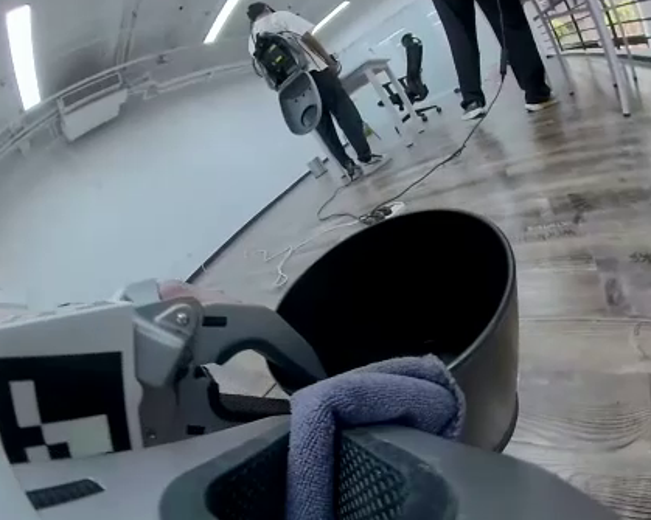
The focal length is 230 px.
(1) Distance from camera: which is greater, pixel (174, 326) or pixel (215, 332)?
Solution: pixel (215, 332)
(2) depth check: pixel (457, 207) beyond pixel (382, 441)? Answer yes or no.
Solution: Yes
(3) Say how far the cloth at (356, 395) is from pixel (174, 326). Measure in mm. Leave out the unit.
Solution: 90
(4) Report the depth value at the cloth at (356, 395). Measure in mm. Leave out the unit.
Solution: 83
(5) Need depth of pixel (129, 247) from the camera. Measure in mm. Leave out the unit.
Solution: 2668
(6) what's the real distance pixel (215, 332) to pixel (382, 441)
Measure in mm. Leave out the unit.
Solution: 103
(7) Depth to pixel (216, 326), please. Measure in mm. Leave out the unit.
Solution: 123
